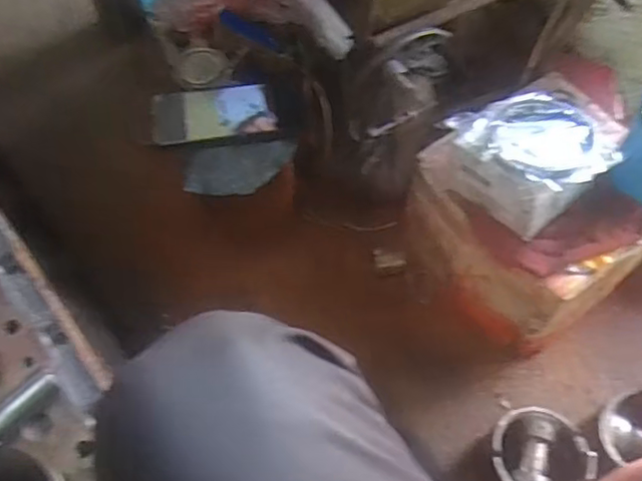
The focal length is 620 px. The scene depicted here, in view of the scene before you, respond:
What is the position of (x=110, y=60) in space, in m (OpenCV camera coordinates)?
(-0.303, -0.260, 0.890)

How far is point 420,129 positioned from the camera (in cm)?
80.0

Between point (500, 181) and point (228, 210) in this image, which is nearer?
point (500, 181)

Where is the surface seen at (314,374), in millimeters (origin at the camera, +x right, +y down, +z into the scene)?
(-3, 65, 304)

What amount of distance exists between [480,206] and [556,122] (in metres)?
0.106

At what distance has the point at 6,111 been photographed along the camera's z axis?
0.830m

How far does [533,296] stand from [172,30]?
64.6cm

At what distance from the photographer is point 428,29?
58.7 cm

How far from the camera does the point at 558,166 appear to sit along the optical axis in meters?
0.579

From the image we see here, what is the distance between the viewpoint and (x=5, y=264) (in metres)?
0.456

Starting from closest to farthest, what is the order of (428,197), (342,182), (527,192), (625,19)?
(527,192)
(428,197)
(342,182)
(625,19)

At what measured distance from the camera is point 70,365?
0.429 metres

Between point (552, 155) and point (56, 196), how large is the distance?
58.2cm

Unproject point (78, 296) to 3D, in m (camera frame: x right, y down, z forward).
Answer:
(-0.282, 0.065, 0.716)

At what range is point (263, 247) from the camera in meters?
0.820

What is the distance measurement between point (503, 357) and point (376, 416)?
1.540 ft

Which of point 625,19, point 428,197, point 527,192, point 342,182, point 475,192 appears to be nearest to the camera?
point 527,192

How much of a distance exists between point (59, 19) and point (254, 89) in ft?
1.876

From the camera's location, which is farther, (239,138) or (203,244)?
(203,244)

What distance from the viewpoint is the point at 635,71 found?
91.5 centimetres

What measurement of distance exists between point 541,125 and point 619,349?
32.5 centimetres

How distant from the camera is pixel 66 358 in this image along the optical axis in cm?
43.2

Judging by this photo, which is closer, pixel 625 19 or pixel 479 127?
pixel 479 127
